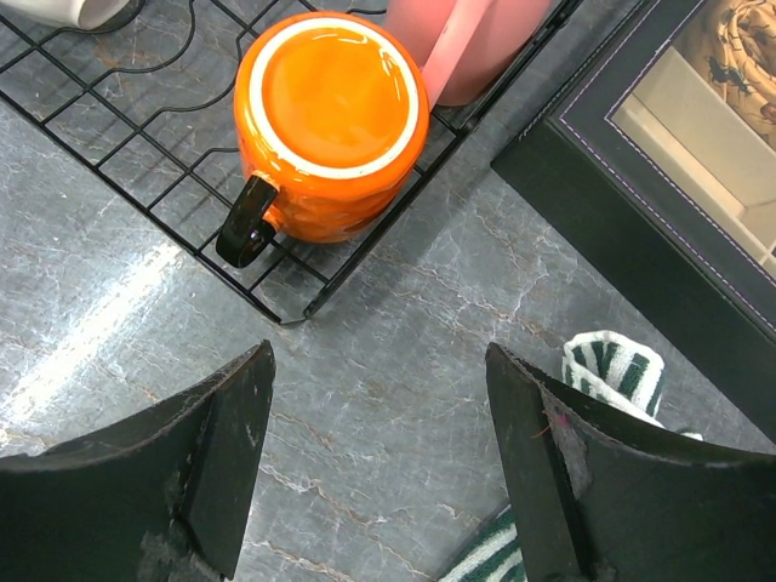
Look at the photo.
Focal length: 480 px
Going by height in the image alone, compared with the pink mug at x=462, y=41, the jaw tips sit lower.
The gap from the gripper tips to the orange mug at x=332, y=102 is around 11.4cm.
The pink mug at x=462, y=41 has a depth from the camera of 21.7cm.
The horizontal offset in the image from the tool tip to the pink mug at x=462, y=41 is 3.8cm right.
